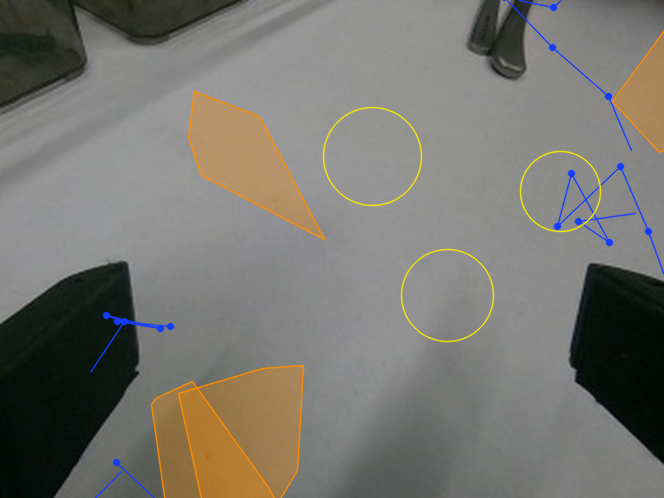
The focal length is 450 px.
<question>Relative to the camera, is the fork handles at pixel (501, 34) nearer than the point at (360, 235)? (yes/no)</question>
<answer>No.</answer>
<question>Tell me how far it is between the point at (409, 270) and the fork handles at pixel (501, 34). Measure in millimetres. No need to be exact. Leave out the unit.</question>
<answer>182</answer>
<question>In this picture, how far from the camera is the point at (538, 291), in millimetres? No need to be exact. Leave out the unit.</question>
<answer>153</answer>
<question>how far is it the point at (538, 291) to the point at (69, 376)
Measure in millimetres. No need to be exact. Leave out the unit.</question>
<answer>140</answer>
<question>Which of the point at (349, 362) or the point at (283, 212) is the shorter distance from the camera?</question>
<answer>point at (349, 362)</answer>
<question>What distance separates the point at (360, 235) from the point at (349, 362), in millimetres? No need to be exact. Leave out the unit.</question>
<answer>46</answer>
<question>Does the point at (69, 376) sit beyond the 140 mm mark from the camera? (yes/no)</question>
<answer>No.</answer>
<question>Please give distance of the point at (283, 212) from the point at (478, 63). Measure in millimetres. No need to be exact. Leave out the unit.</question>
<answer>155</answer>
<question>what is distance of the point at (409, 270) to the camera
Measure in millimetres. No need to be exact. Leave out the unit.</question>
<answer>148</answer>
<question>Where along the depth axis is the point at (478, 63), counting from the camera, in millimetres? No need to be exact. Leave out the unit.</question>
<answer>241</answer>
